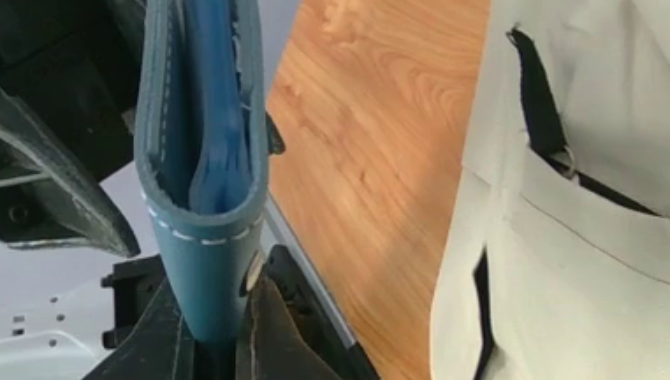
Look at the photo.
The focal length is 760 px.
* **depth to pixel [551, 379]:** 30 centimetres
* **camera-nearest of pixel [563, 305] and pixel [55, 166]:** pixel [55, 166]
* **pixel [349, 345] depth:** 52 centimetres
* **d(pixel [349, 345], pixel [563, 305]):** 25 centimetres
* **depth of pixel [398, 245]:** 50 centimetres
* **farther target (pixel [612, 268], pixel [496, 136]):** pixel [496, 136]
